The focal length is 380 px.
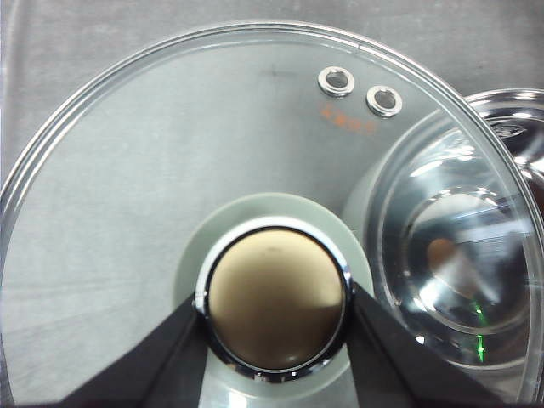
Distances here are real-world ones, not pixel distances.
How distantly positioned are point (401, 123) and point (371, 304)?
37.8cm

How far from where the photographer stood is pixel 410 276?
0.376 m

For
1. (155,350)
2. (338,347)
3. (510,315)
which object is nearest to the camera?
(155,350)

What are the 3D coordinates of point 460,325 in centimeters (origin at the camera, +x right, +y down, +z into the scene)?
(16.0, 11.1, 35.1)

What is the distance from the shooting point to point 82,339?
405 millimetres

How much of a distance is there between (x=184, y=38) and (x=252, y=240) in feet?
0.334

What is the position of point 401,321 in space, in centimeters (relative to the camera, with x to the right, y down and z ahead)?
(10.9, 10.9, 35.8)

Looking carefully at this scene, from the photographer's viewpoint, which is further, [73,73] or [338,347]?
[73,73]

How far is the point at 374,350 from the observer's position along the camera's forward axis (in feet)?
0.286

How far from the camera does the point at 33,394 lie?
0.393 meters

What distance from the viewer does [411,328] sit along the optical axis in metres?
0.357

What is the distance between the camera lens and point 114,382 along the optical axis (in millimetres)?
74

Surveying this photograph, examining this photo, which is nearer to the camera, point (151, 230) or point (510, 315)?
point (510, 315)

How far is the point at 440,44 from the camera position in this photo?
1.495 feet

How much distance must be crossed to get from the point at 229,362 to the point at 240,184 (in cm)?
33.7

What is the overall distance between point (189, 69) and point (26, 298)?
31.4 centimetres

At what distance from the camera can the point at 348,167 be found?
43.1 cm

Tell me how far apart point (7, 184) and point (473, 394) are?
17.1 cm

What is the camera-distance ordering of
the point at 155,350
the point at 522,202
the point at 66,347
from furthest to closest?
the point at 66,347, the point at 522,202, the point at 155,350

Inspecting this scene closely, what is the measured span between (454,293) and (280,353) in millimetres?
302

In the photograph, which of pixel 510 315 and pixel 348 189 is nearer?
pixel 510 315

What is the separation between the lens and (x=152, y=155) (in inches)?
17.59

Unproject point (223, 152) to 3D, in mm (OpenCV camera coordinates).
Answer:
(-68, -58, 443)
